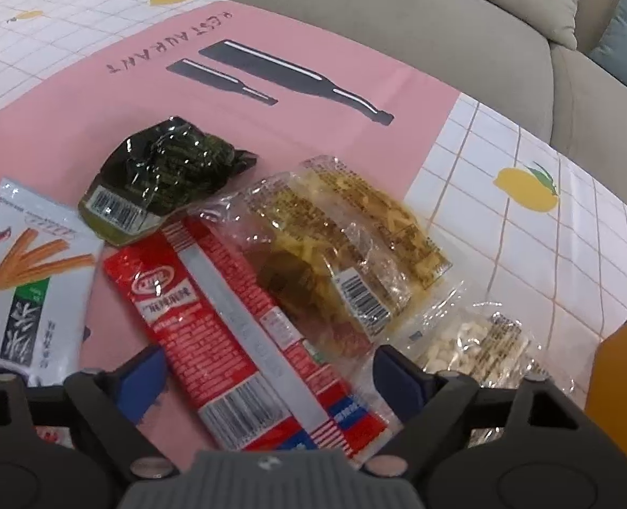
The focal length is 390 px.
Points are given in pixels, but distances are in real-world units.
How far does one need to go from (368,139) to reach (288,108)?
2.43 inches

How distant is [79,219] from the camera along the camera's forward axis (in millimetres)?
175

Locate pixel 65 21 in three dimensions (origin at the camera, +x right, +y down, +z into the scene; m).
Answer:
(-0.269, -0.267, 0.329)

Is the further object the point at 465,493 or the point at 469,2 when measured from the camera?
the point at 469,2

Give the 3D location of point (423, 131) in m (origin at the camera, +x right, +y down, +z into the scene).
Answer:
(0.088, -0.097, 0.299)

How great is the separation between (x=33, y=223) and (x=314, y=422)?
152 mm

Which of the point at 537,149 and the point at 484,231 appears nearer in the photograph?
the point at 484,231

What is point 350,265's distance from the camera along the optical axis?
0.557 feet

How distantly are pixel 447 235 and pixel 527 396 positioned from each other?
16.7cm

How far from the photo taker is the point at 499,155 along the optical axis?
307 millimetres

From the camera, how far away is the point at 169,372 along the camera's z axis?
15.5 cm

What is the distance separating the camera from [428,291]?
18.0 cm

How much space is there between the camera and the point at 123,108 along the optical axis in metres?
0.247

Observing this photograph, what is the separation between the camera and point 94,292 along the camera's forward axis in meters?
0.167

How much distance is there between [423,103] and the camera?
0.328m

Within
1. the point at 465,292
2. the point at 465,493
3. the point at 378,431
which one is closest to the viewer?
the point at 465,493

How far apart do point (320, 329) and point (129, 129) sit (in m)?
0.181

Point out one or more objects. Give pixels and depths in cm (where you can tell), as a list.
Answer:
- beige sofa [383,5]: 46.8 cm
- dark green pack [164,170]: 18.9 cm
- pale nougat pack [474,346]: 16.9 cm
- yellow clear pack [346,239]
- red pack [245,351]: 15.8 cm
